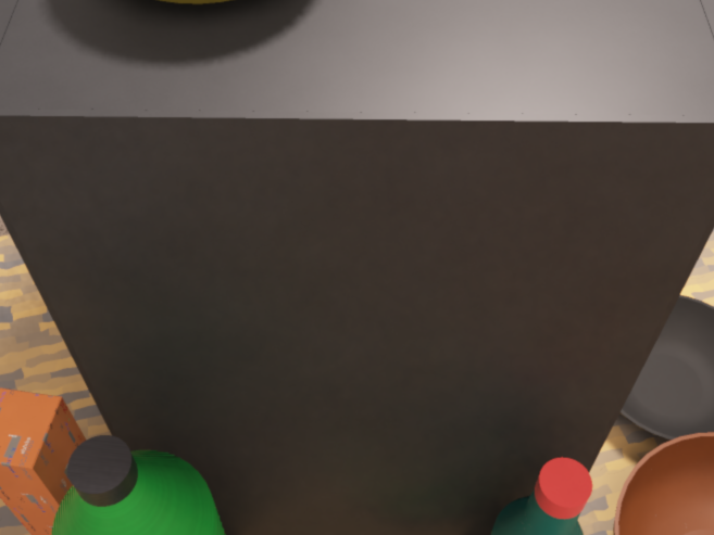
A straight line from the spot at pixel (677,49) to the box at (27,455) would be 421 mm long.
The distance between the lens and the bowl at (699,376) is 794 mm.
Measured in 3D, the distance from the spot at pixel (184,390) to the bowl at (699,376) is 500 mm.
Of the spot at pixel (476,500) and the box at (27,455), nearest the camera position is the box at (27,455).
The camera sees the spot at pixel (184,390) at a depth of 514 mm.
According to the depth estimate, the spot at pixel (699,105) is 343 mm from the camera.
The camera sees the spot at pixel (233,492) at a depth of 635 mm.
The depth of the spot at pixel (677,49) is 364 mm.
